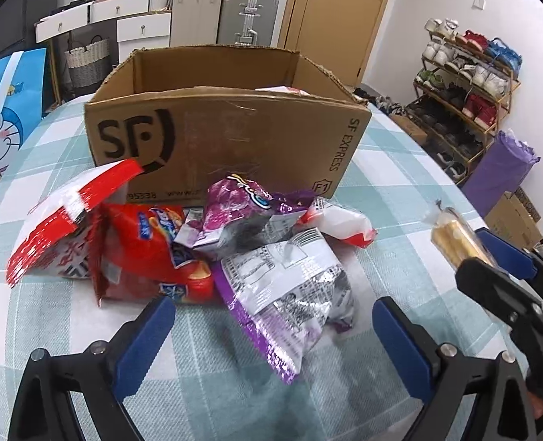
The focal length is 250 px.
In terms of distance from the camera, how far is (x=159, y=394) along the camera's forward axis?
105 millimetres

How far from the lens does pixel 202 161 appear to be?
164mm

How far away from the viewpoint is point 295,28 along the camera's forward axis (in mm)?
1702

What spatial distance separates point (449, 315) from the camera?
0.171 metres

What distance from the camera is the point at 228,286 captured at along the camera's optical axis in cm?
13.1

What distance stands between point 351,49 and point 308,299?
105.80 inches

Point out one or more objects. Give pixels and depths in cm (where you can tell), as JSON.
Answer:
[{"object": "white packet", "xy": [340, 220], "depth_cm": 16.6}, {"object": "red chip bag", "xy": [148, 252], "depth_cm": 11.1}, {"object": "red-and-white packet", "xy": [64, 228], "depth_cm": 8.2}, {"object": "loaded shoe rack", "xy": [470, 88]}, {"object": "open cardboard box", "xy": [220, 136], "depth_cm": 15.2}]

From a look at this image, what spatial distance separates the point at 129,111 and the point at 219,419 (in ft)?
0.612

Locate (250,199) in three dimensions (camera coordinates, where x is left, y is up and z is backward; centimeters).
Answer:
(1.1, 1.2, -13.7)

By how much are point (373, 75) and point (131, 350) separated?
2.885 metres

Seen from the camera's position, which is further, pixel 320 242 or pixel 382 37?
pixel 382 37

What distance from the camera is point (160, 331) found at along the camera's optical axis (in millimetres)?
90

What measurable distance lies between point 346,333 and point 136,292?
0.453 ft

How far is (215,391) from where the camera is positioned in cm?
11.4

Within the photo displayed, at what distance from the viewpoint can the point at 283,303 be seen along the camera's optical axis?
12.1 cm

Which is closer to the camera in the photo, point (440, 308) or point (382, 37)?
point (440, 308)

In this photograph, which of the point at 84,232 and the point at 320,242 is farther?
the point at 320,242

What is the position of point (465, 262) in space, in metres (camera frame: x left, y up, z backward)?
(-0.093, -0.019, -0.089)
